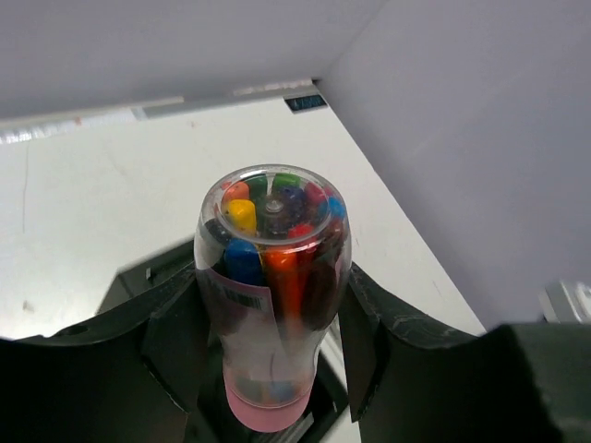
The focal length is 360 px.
[request] Pixel <175, 33> and pixel <331, 223>: which of them is farther from the lens?
[reply] pixel <175, 33>
[request] How far is pixel <434, 314> away from pixel <557, 275> (mm)? A rough figure will do.
[reply] 218
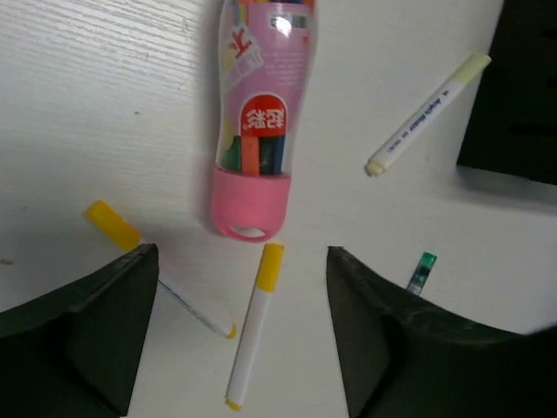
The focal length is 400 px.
[request] Pixel <500, 63> and pixel <310, 56>: which of them is farther from the lens?
[reply] pixel <500, 63>
[request] How far is pixel <310, 56> away from pixel <532, 140> (mm)? A rough figure will do.
[reply] 180
